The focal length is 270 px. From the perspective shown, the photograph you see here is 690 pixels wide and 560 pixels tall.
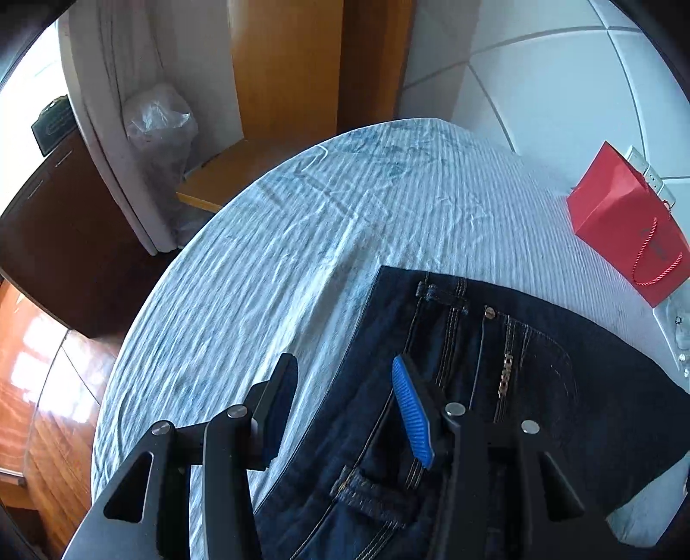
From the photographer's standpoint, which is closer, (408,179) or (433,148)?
(408,179)

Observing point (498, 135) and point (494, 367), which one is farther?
point (498, 135)

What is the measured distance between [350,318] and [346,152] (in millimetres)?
218

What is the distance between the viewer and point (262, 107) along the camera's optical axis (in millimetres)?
520

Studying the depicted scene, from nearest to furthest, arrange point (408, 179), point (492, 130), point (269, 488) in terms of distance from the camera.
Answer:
point (269, 488) → point (408, 179) → point (492, 130)

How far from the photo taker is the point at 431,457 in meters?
0.062

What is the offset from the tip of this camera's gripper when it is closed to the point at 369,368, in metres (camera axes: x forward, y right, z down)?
(0.040, 0.019, 0.015)

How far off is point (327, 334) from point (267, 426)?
0.112m

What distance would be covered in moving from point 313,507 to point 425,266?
202 mm

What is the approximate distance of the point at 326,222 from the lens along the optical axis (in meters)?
0.233

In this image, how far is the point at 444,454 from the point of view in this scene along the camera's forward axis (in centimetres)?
6.1

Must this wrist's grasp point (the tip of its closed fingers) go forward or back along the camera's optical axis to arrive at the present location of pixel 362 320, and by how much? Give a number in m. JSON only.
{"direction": "forward", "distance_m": 0.057}

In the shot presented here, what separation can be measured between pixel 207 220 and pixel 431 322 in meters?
1.049

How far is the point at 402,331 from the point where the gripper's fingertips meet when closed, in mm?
67

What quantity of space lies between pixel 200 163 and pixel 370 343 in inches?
40.62

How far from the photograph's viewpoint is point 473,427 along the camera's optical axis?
0.066 meters

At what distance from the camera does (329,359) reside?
0.176m

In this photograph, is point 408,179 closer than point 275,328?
No

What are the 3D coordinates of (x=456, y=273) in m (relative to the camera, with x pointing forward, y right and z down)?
(0.217, 0.100, -0.017)

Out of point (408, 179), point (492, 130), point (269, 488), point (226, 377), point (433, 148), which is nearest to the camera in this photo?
point (269, 488)

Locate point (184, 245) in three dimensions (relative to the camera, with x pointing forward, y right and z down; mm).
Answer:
(1053, -722, -221)

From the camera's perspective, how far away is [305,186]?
25.7cm

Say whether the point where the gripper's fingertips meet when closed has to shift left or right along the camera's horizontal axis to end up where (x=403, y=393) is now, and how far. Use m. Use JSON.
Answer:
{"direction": "right", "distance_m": 0.025}

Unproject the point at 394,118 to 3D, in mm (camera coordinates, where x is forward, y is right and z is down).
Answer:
(493, 117, -392)

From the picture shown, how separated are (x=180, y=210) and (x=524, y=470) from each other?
121.6 cm

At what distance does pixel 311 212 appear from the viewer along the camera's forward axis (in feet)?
0.787

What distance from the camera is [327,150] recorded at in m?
0.296
